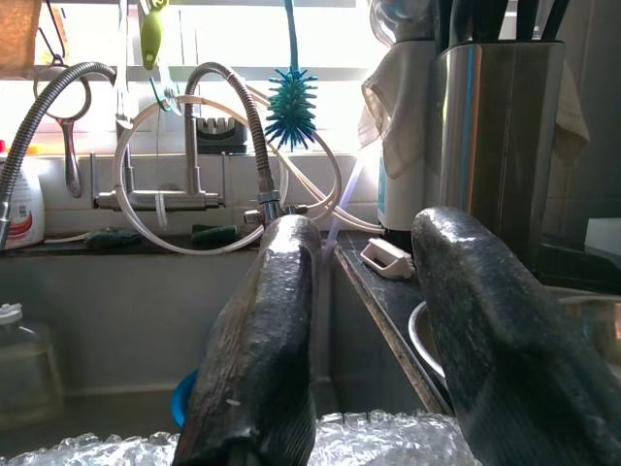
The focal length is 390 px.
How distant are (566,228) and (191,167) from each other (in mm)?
596

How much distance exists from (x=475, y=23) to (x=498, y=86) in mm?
67

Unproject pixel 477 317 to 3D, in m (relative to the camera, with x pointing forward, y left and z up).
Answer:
(0.062, -0.027, -0.015)

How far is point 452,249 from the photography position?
74mm

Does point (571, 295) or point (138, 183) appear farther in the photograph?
point (138, 183)

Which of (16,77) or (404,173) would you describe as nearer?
(404,173)

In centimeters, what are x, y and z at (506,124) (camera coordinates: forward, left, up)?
(36.8, -19.0, 9.9)

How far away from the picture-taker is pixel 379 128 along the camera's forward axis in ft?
1.78

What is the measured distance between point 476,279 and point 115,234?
0.58 m

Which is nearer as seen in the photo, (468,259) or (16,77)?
(468,259)

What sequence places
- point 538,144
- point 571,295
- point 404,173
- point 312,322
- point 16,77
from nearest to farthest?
1. point 312,322
2. point 571,295
3. point 538,144
4. point 404,173
5. point 16,77

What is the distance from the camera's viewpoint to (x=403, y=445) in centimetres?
14.6

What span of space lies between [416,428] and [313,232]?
11.0cm

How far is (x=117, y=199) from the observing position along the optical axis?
21.17 inches

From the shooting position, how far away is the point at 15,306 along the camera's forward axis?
19.94 inches

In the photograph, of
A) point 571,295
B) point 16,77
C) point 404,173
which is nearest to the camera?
point 571,295

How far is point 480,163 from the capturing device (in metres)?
0.38

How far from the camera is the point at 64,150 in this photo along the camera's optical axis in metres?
0.58

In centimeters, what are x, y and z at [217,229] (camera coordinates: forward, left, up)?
(55.3, 13.1, -0.3)

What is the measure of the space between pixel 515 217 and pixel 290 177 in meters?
0.33

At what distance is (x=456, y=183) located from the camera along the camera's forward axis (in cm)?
38.8

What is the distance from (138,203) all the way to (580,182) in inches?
26.83

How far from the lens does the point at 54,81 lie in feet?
1.42
